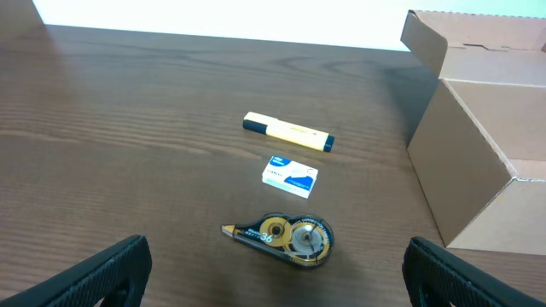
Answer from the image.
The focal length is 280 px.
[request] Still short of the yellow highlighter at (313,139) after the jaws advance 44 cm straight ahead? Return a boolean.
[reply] False
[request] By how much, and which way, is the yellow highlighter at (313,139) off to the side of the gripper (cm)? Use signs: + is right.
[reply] 4.6
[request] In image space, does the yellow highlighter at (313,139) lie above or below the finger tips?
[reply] Above
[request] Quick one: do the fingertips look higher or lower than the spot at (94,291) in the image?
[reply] Higher
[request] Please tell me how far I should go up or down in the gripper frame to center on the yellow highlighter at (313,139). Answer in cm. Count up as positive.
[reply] -6.0
